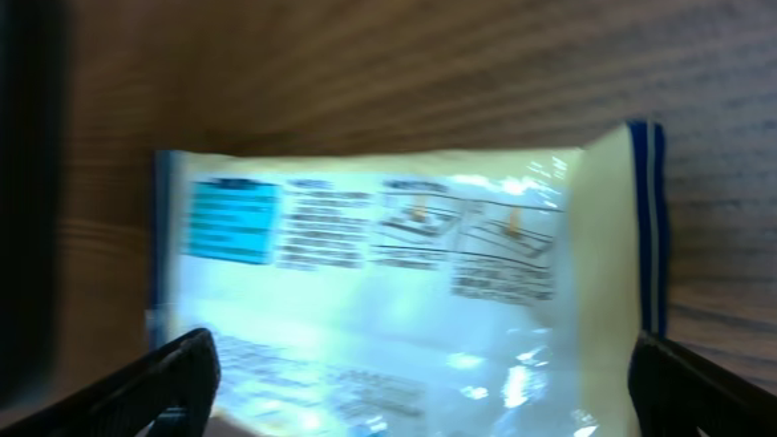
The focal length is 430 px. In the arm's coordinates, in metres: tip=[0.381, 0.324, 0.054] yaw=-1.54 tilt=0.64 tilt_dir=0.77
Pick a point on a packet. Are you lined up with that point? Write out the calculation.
Packet: pixel (420, 288)
Spot straight below the gripper: (494, 306)
Error right in the picture ≈ -0.025 m
Error up in the picture ≈ 0.005 m
Picture right, in the arm's axes = (cos(yaw), sin(yaw)) = (cos(-1.54), sin(-1.54)) = (0.031, -1.000)
Picture up, in the arm's axes = (-sin(yaw), cos(yaw)) = (1.000, 0.031)
Move = error right * picture right + error up * picture up = -0.025 * (0.031, -1.000) + 0.005 * (1.000, 0.031) = (0.004, 0.025) m
Goal = tip + move = (0.381, 0.324) + (0.004, 0.025) = (0.385, 0.349) m
Distance to move = sqrt(0.004^2 + 0.025^2) = 0.025 m
Lined up (within 0.02 m)? 0.025 >= 0.02, so no
